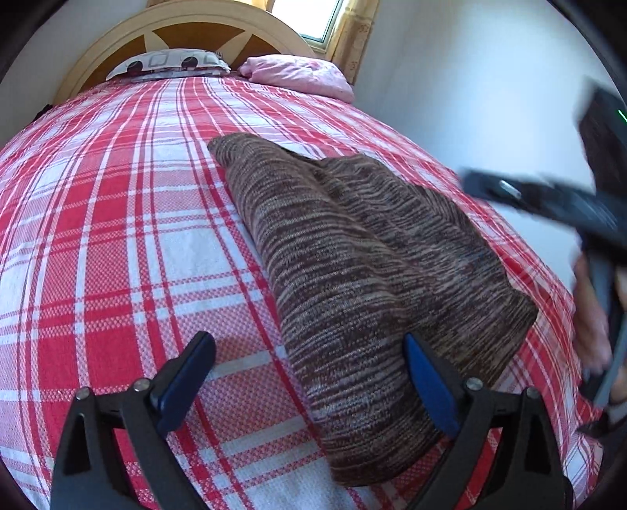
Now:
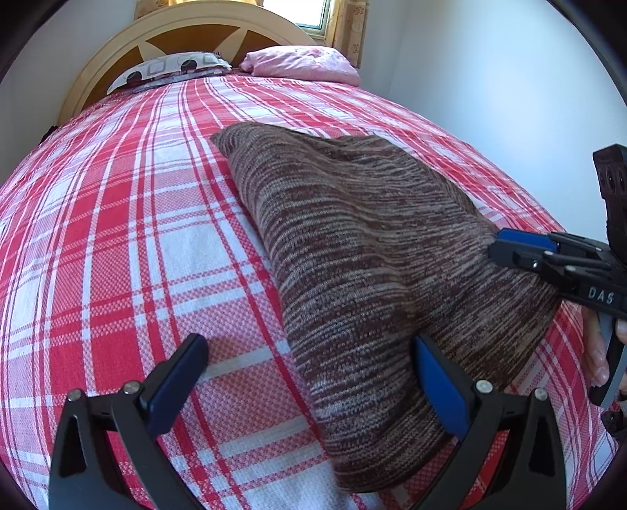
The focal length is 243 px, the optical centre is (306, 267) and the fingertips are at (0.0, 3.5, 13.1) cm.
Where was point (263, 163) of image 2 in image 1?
[258, 181]
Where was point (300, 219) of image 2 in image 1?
[293, 237]
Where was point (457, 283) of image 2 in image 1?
[440, 299]
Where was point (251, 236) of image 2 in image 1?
[250, 246]
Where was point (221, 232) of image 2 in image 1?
[221, 238]
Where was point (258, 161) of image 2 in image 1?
[253, 179]
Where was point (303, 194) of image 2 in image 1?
[296, 212]
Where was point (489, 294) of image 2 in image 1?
[467, 312]
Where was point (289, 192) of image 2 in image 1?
[283, 210]
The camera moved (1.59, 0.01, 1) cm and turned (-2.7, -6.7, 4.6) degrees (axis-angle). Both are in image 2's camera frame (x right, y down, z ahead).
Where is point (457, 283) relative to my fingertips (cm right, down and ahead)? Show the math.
Same point in image 1: (440, 299)
Lens distortion: too large to triangulate
Depth by eye ≈ 13.2 cm
Right of the camera ≈ 9.5 cm
Down from the camera ≈ 1.0 cm
From the fingertips = (right, down, depth) − fingertips = (9.5, 1.0, 13.2) − (0.0, 3.5, 13.1) = (9.5, -2.5, 0.1) cm
If I closed now, would that point be between the fingertips? no
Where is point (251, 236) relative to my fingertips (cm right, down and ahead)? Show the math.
Same point in image 1: (250, 246)
Lens distortion: small
Corrected for the turn = (250, 246) rotated by (2.7, 6.7, -4.6) degrees = (277, 238)
Parallax in x = 277 − 251 = 26 px
Pixels from centre = 277 − 306 = -29 px
Depth = (focal length × move right − pixels from centre × move ahead) / parallax = (243 × 1.59 − (-29) × 1) / 26 = (386.37 − (-29)) / 26 = 415.37 / 26 = 16.0 cm
Right of the camera ≈ -3.8 cm
Down from the camera ≈ -2.1 cm
From the fingertips = (right, down, depth) − fingertips = (-3.8, -2.1, 16.0) − (0.0, 3.5, 13.1) = (-3.8, -5.6, 2.9) cm
If I closed now, would that point be between the fingertips? no
